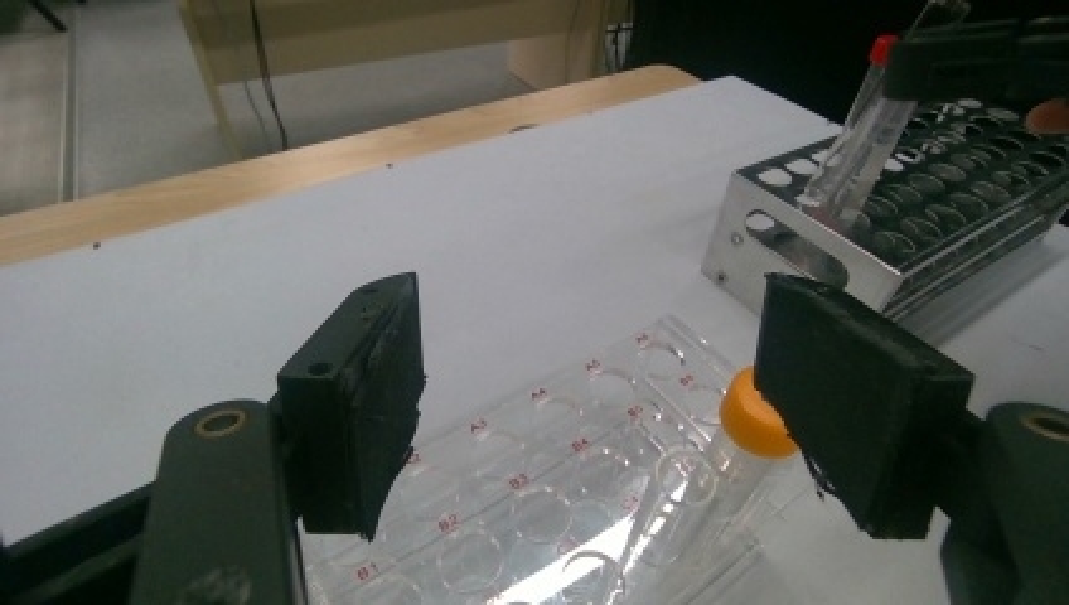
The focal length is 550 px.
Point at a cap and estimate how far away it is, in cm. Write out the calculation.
Position in the image: (752, 422)
Opposite edges: (730, 385), (772, 457)
Apparent span = sqrt((772 - 730)^2 + (457 - 385)^2) = 83 px
Actual span: about 1.9 cm
Distance = focal length * actual span / apparent span = 550 * 1.9 / 83 = 12.6 cm
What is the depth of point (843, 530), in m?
0.233
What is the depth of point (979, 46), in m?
0.208
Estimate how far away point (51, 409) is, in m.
0.258
